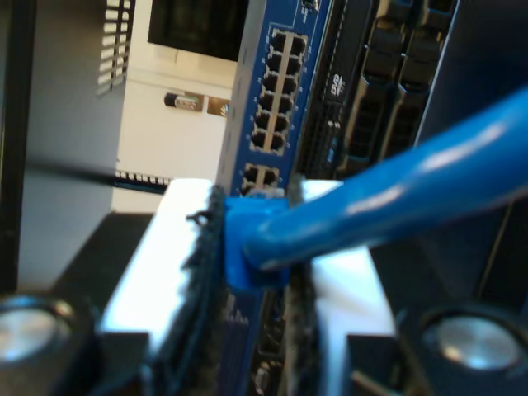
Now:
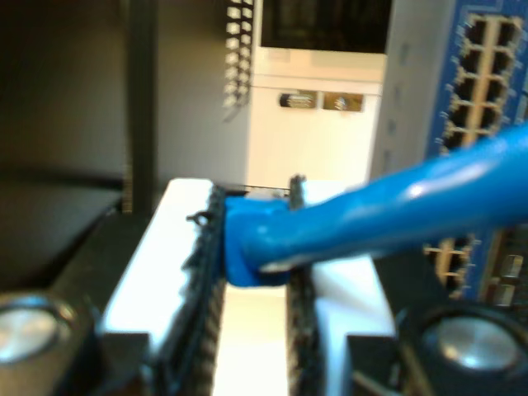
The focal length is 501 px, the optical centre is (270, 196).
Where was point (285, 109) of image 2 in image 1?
[171, 109]
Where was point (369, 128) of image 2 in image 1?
hidden
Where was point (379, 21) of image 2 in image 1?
hidden
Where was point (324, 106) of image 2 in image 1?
[208, 111]
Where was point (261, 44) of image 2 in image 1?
[149, 40]
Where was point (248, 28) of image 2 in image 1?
[127, 17]
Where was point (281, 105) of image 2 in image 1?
[166, 104]
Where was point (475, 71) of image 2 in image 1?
[276, 70]
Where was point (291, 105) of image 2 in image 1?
[177, 105]
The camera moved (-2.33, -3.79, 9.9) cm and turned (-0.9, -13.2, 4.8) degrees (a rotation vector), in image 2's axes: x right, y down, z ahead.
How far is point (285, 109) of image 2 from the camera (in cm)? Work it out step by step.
Same point in image 1: (171, 109)
Lens distortion: small
Without the rotation = (171, 109) rotated by (0.9, 13.2, -4.8) degrees = (280, 106)
Shift in x = 280 - 285 = -5 px, too small to triangulate
Depth ≈ 298.7 cm
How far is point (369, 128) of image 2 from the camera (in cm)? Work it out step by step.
Same point in image 1: hidden, so can't triangulate
Depth ≈ 292.6 cm
